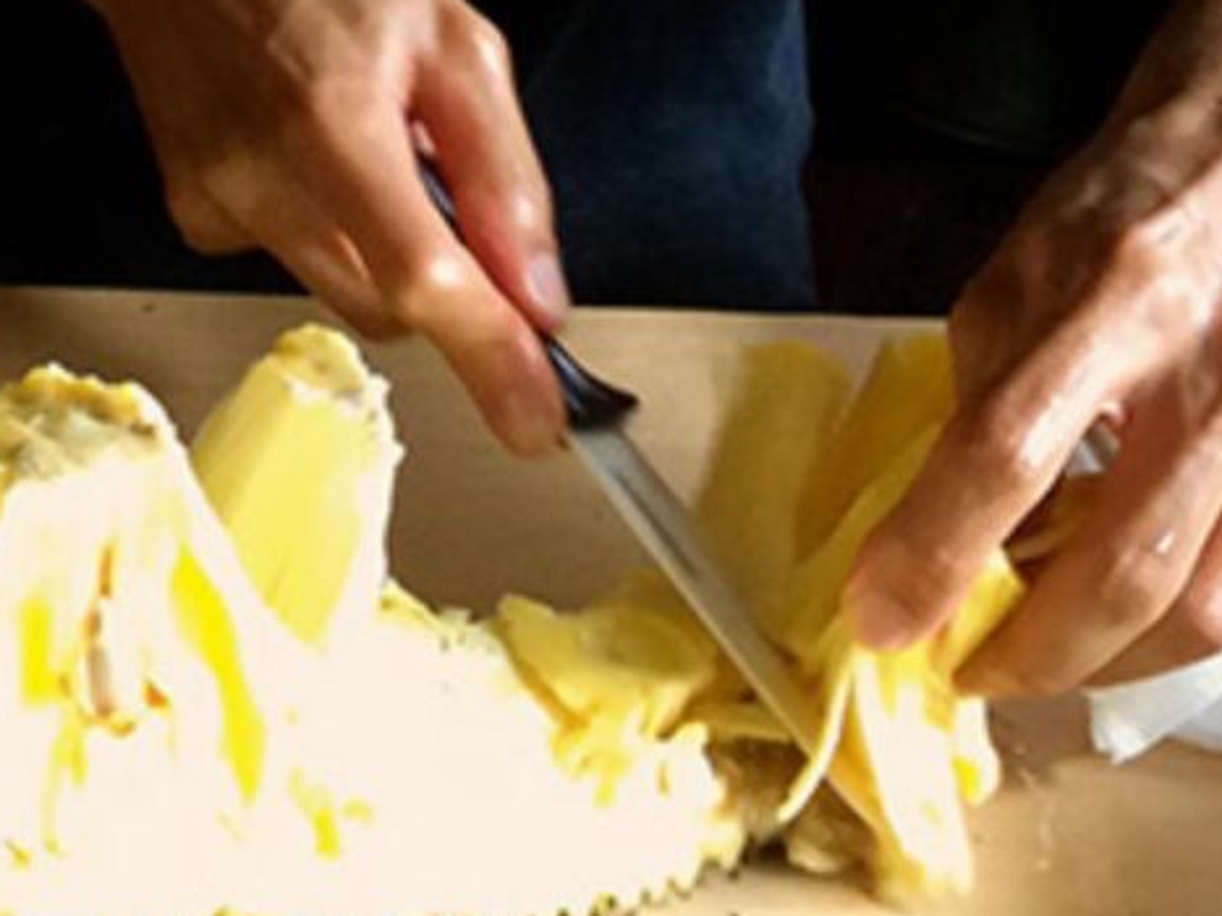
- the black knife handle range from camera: 901 millimetres
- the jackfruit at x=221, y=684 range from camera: 844 millimetres
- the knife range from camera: 900 millimetres
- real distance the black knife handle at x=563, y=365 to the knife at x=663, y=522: 41 millimetres
